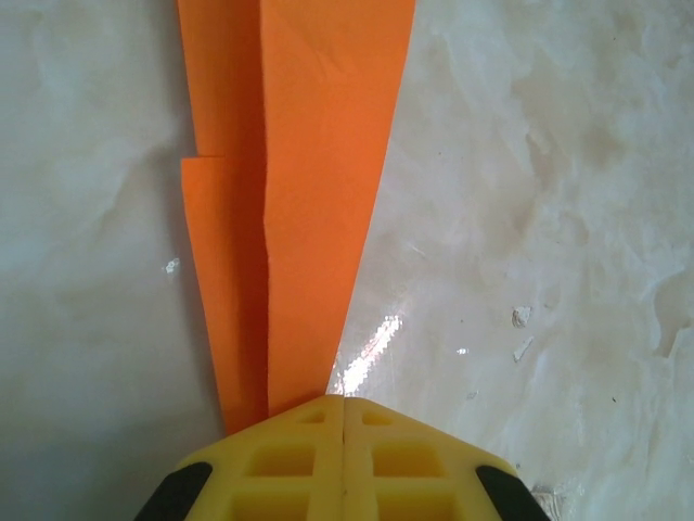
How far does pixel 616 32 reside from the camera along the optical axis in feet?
0.602

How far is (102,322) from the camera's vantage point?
2.97 inches

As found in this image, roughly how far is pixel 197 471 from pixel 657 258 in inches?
7.85

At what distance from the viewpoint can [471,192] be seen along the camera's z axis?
12.7 cm

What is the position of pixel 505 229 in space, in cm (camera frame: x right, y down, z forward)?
(5.2, -1.1, 13.3)

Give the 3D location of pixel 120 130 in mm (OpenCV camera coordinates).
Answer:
(-42, -25, 80)

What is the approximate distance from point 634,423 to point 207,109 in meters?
0.180

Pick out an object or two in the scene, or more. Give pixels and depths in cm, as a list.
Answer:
- paper plane [309, 195]: 9.2 cm

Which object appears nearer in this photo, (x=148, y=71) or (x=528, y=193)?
(x=148, y=71)

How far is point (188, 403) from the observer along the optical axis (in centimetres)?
8.1

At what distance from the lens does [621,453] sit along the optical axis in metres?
0.152

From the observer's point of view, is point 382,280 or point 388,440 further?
point 382,280

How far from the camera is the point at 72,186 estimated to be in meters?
0.075

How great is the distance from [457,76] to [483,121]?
0.016m

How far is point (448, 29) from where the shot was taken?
0.129 meters

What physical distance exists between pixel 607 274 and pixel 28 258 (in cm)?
17.7

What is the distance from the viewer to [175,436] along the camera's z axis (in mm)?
79

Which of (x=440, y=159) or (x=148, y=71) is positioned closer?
(x=148, y=71)
